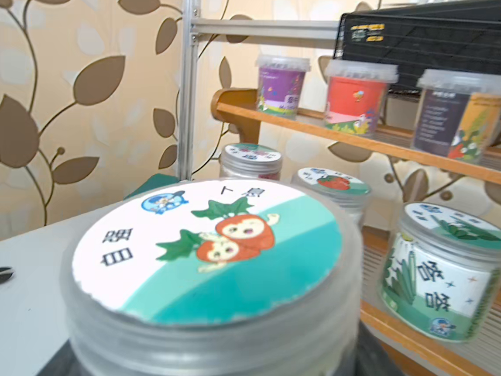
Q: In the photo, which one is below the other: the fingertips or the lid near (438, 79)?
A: the fingertips
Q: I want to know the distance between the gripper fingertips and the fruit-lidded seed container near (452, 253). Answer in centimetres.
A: 22.9 centimetres
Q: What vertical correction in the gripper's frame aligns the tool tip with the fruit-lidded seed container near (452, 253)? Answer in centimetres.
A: down: 6.7 centimetres
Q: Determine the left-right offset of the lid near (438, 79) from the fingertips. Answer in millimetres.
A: right: 186 millimetres
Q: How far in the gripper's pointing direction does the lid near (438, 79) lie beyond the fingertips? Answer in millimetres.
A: 191 millimetres
